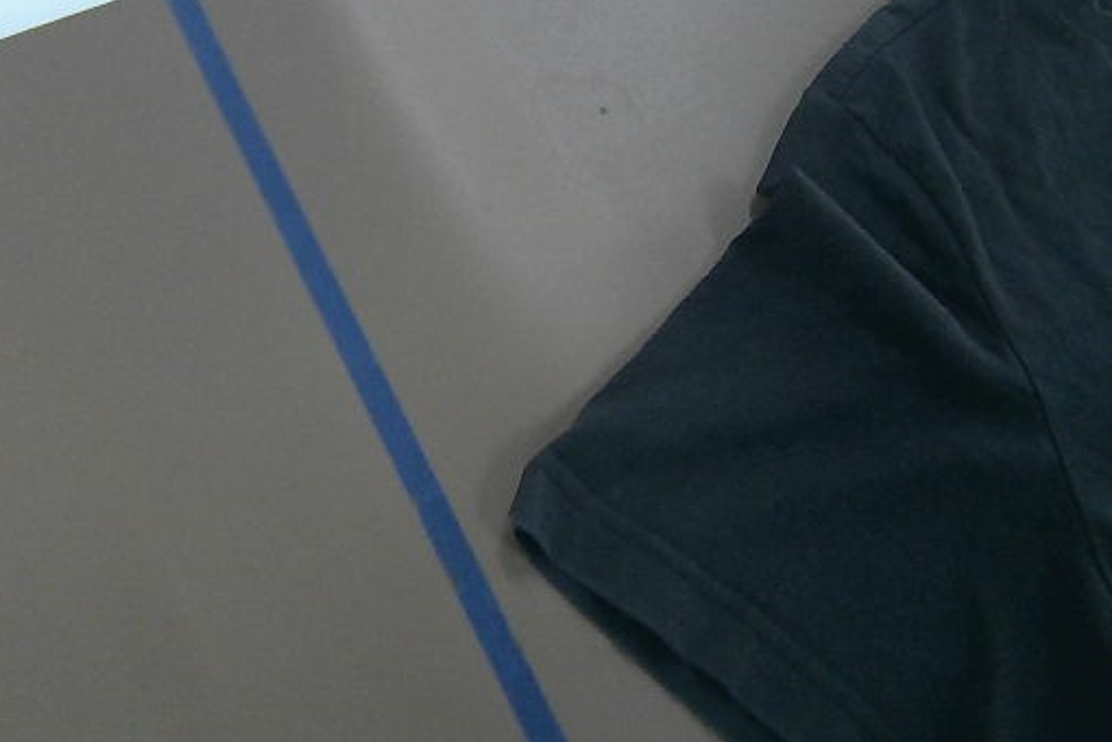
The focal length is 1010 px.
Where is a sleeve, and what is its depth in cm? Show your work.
Location: (799, 494)
Opposite edges: (712, 682), (991, 310)
Size in the image = √((991 − 712)² + (682 − 310)²) = 465 px
Physical size ≈ 16.2 cm
Distance = focal length × physical size / size in the image = 1010 × 16.2 / 465 = 35.2 cm
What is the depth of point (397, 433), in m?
0.32
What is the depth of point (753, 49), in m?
0.40
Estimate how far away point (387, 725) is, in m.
0.29
